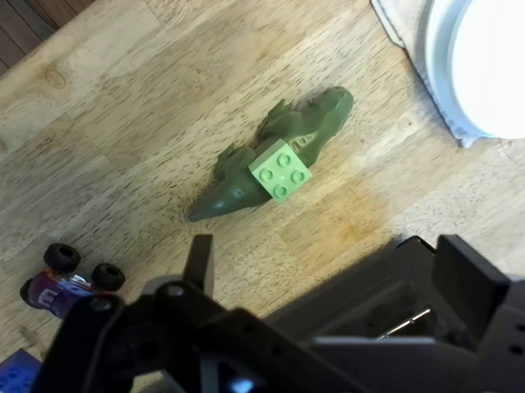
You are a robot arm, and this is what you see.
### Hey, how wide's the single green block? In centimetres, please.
I'd put it at 3.2 centimeters.

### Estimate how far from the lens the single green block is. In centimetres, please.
28.8 centimeters or so.

